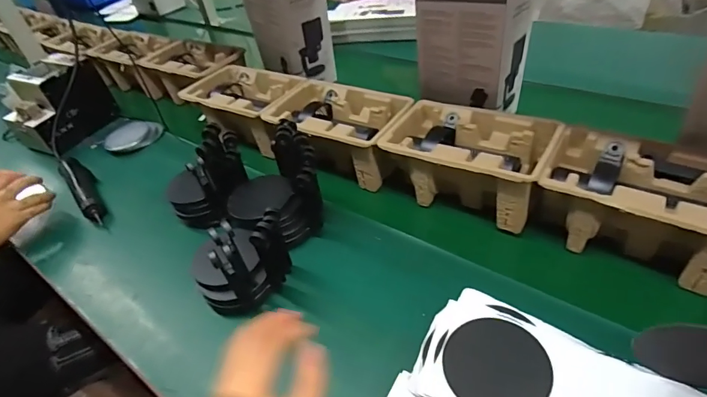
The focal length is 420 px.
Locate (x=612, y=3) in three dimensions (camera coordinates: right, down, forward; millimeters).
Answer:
(918, -690, 1477)

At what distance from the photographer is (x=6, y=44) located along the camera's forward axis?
1.425 m

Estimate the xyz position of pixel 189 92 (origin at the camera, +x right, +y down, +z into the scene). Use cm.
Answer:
(-31.5, -20.5, 80.2)

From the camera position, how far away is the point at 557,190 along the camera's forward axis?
19.50 inches

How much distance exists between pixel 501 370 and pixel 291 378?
196 millimetres

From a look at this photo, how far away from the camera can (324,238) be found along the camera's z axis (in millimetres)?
623

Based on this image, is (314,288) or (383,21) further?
(383,21)

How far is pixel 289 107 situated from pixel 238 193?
0.636 feet

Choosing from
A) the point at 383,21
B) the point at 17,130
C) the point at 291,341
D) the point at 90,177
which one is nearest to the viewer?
the point at 291,341

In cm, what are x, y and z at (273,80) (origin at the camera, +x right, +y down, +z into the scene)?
(-15.7, -23.4, 82.1)

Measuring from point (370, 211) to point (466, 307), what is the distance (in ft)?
1.095

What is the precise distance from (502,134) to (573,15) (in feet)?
3.906

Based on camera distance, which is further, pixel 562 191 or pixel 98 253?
pixel 98 253

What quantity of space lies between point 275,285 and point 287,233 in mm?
84

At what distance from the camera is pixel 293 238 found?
1.986ft

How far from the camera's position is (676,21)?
1310mm

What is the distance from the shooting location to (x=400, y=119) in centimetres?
64.1

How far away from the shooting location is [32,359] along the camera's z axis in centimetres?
82.3

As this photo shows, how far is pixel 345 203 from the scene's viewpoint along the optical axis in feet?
2.468

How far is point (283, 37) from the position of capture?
0.893 m

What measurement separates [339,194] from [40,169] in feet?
2.307

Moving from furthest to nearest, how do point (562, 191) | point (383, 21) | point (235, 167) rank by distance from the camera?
point (383, 21)
point (235, 167)
point (562, 191)

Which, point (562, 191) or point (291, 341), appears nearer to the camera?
point (291, 341)
